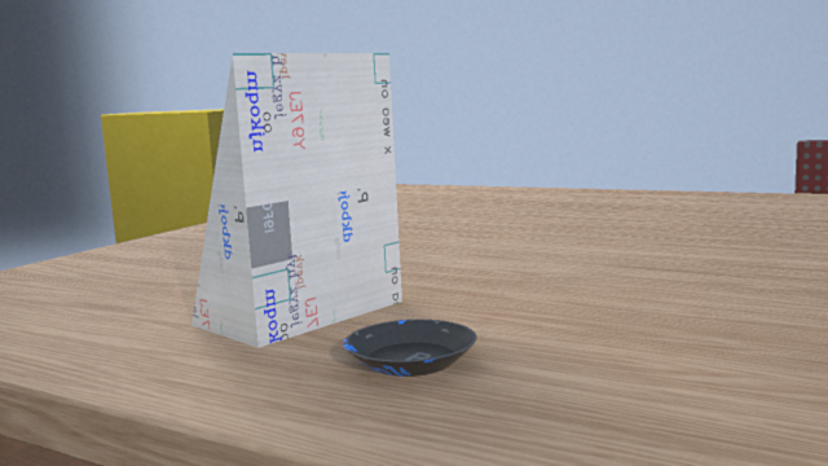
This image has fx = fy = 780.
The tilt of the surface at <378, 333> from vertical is 45 degrees.
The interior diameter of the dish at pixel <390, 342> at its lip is 6.2cm.
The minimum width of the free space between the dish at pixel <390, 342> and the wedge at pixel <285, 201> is 4.9cm.
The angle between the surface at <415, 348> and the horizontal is 1 degree.
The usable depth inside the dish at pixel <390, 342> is 0.9cm.
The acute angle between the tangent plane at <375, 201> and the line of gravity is 0 degrees.
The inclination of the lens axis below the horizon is 11 degrees.
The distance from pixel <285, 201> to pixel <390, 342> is 9.5cm.
